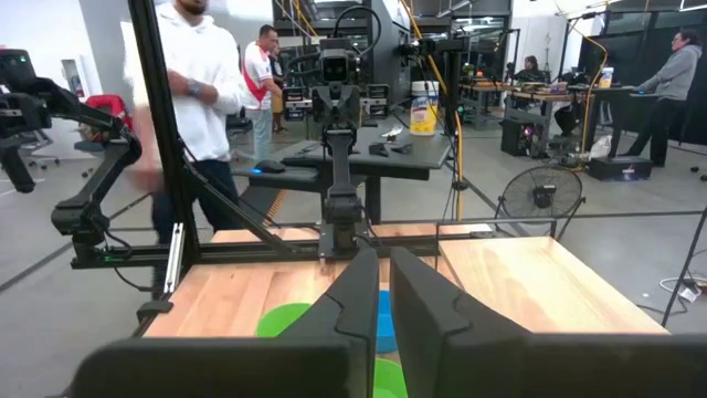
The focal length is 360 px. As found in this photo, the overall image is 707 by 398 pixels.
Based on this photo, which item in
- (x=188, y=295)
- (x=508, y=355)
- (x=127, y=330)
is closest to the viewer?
(x=508, y=355)

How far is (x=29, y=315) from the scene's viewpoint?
1998 millimetres

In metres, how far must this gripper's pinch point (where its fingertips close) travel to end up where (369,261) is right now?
0.017

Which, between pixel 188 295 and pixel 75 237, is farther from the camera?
pixel 75 237

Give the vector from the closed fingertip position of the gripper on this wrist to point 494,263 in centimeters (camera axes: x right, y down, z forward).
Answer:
(20.3, 7.4, 42.3)

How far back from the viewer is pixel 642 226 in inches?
113.20

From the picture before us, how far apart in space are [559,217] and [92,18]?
5.831 meters

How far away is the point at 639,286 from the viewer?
2117 mm

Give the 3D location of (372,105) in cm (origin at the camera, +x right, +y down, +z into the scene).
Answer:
(3.8, -16.7, 62.6)

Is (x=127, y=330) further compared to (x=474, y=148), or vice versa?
(x=474, y=148)

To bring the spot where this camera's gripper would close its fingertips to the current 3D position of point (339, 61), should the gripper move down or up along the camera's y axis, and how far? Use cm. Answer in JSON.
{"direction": "up", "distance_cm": 25.6}

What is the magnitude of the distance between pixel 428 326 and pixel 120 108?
5.639m

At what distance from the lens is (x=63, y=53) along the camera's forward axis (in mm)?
4525

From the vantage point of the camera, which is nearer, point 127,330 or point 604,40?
point 127,330

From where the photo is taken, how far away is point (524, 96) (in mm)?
4923

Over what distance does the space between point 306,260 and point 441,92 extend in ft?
3.172

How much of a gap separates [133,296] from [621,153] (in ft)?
17.087

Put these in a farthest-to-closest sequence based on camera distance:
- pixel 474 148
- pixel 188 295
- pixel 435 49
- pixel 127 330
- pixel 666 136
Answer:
1. pixel 474 148
2. pixel 666 136
3. pixel 127 330
4. pixel 435 49
5. pixel 188 295

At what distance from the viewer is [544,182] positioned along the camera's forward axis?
264.1cm

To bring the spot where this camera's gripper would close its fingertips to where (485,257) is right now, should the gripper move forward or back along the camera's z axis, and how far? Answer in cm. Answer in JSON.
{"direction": "forward", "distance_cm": 44.1}

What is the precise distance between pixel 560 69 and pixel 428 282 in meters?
5.913

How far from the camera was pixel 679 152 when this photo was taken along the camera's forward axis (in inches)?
196.48

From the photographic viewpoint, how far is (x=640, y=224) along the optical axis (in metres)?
2.898

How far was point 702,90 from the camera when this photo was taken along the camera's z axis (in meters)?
4.194

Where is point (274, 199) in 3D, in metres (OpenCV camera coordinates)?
(-0.747, -0.018, 3.512)

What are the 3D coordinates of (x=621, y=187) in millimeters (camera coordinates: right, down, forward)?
(2858, -148, 3743)

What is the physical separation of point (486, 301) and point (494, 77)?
5735mm
